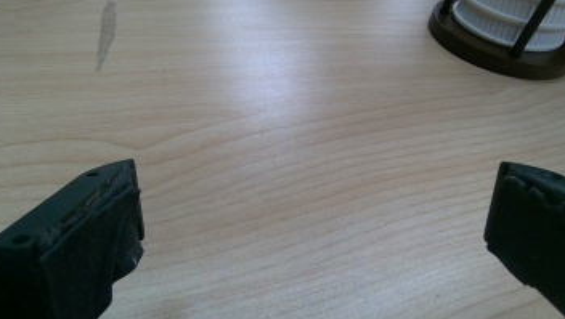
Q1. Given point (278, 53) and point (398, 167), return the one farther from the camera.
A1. Point (278, 53)

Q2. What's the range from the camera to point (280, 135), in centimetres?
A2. 17.4 cm

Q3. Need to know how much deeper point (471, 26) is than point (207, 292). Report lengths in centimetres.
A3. 13.1 cm

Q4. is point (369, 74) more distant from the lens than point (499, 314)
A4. Yes

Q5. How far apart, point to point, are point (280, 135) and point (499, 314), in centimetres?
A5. 11.5 cm

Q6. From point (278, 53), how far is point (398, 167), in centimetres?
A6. 11.0 cm

